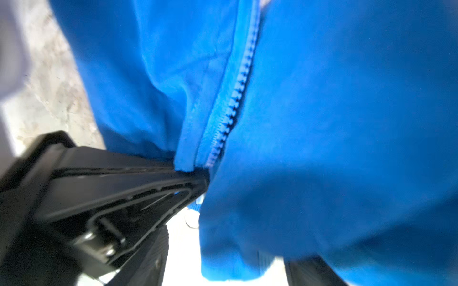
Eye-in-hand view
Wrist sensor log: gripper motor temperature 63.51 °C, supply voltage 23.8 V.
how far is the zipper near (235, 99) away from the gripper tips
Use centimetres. Around 7.2 centimetres, I'd say.
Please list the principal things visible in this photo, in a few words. Blue fabric, a zipper, black gripper fingers
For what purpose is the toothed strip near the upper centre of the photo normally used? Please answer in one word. Fastening
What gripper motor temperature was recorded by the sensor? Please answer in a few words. 63.51 °C
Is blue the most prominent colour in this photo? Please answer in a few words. Yes, it is.
